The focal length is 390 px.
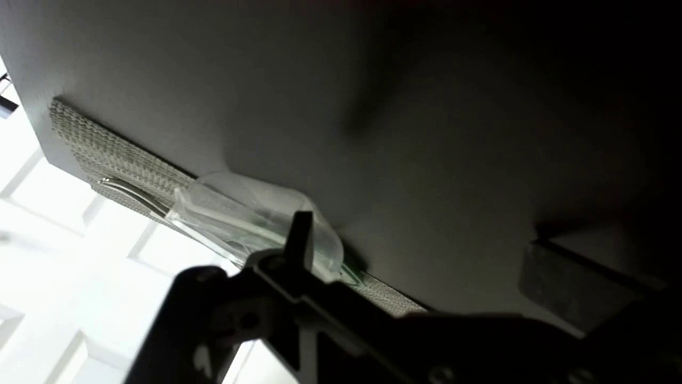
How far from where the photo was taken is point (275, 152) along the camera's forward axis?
0.164 m

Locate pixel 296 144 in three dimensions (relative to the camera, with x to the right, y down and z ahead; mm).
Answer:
(-18, -19, 149)

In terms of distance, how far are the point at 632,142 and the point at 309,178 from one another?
0.392 ft

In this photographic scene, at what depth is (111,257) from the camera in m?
1.014

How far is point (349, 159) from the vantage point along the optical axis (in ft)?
0.469

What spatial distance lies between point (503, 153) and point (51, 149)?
0.415 meters

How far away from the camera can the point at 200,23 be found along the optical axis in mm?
105

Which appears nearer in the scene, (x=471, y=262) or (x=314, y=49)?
(x=314, y=49)

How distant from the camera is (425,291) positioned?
0.962 feet

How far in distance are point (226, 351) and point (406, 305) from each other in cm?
26.4

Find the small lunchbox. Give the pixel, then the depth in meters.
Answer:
(256, 208), 0.211 meters

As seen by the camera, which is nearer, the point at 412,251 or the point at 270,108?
the point at 270,108

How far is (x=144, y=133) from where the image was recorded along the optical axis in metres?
0.208

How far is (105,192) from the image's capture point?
49.1cm

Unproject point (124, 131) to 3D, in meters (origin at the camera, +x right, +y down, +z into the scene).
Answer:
(-0.124, -0.035, 0.221)

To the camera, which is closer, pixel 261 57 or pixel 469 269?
pixel 261 57

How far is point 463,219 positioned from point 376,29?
9.1 centimetres

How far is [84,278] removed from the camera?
981mm
